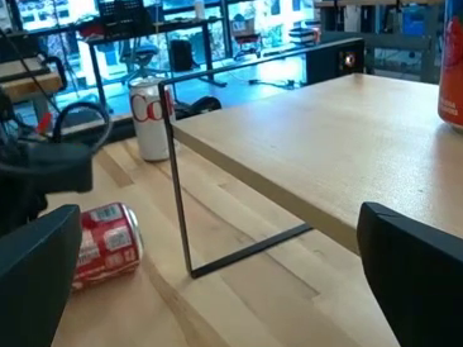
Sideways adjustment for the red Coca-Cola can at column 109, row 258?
8.6 cm to the left, approximately.
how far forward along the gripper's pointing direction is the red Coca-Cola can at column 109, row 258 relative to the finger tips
Around 22.2 cm to go.
